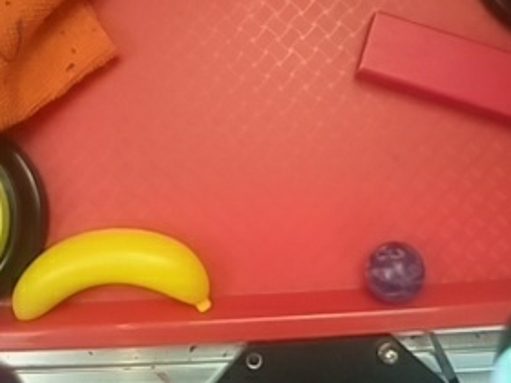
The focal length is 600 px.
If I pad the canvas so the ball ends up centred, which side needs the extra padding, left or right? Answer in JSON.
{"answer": "right"}
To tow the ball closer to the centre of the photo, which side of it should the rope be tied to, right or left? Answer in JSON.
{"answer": "left"}
